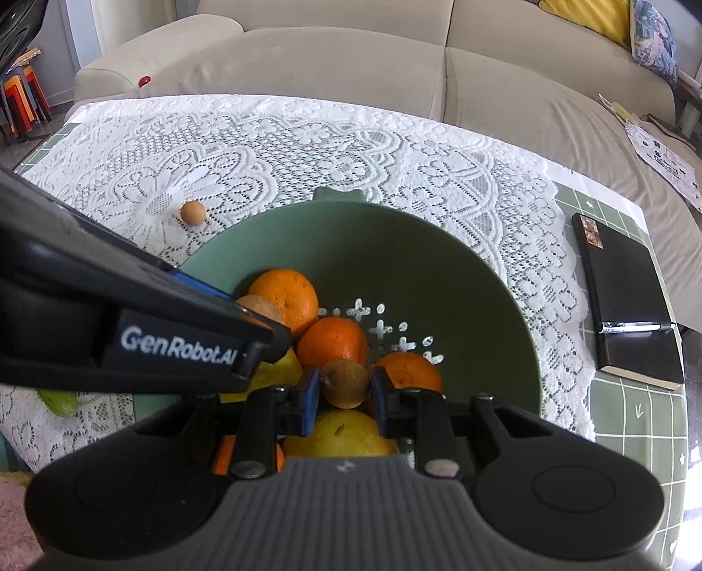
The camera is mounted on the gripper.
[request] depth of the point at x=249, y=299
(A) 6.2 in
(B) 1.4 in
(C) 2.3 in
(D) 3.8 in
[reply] A
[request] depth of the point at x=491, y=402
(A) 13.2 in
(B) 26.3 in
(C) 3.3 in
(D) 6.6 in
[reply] C
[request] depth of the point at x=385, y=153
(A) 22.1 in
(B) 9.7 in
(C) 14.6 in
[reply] C
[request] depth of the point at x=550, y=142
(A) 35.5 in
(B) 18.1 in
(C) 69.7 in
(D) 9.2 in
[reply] B
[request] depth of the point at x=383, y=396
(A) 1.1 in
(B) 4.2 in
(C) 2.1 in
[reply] B
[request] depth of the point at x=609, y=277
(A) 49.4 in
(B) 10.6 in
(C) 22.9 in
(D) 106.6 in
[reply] B
